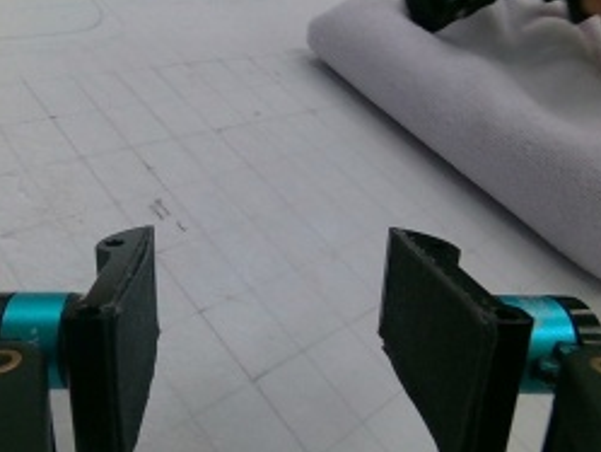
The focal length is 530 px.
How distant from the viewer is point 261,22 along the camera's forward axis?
310 millimetres

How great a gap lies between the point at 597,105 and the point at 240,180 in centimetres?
16.4

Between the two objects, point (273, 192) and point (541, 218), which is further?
point (541, 218)

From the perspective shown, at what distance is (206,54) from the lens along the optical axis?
258 millimetres

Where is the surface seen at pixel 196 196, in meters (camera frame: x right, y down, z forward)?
(-0.036, -0.010, 0.180)

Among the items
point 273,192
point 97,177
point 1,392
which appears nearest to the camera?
point 1,392

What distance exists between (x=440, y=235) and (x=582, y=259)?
0.06m

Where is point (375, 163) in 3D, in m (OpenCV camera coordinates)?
(0.032, -0.028, 0.243)

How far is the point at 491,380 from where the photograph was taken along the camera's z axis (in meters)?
0.07

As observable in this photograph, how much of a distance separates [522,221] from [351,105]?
97 millimetres

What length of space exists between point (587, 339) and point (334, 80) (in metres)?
0.23

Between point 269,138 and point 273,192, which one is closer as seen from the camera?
point 273,192

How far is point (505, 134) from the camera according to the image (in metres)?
0.23

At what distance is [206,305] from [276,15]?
23.4 cm

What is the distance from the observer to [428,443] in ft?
0.48

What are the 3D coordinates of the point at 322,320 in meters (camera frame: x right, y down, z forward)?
(0.006, 0.029, 0.162)

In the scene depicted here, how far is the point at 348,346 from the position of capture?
0.16 metres

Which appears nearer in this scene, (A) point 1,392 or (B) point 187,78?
(A) point 1,392

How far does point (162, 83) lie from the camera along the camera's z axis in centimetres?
22.4

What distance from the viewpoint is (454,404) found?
7.8 centimetres

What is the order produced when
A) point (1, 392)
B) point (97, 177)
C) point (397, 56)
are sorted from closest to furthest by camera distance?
point (1, 392) → point (97, 177) → point (397, 56)

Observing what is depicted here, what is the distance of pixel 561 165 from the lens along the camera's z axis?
0.22 metres

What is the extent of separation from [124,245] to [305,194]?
0.12m
